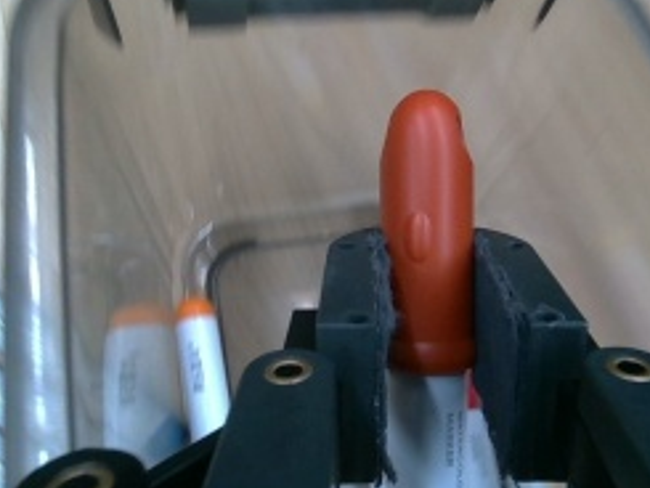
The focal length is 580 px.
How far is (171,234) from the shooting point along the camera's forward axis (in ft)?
0.81

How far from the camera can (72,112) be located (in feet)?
0.41

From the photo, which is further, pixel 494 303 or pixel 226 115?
pixel 226 115

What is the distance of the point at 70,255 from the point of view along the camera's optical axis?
109 millimetres

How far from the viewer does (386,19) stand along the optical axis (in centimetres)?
17.6

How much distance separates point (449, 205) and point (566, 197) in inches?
6.85

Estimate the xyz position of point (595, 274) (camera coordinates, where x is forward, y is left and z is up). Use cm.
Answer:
(25.4, -12.4, -1.4)

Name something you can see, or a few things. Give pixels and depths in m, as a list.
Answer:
- red-capped marker (428, 237): 0.103 m
- container (35, 184): 0.111 m

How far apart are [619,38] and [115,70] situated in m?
0.14

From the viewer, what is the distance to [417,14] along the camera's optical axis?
0.18 m

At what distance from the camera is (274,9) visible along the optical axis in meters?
0.16

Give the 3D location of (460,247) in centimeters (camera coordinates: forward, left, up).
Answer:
(10.3, -2.5, -0.1)

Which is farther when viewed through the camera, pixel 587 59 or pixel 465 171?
pixel 587 59

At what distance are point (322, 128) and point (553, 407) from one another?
8.68 inches

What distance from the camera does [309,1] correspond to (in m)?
0.16

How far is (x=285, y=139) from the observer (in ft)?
0.90

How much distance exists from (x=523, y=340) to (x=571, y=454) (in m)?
0.02
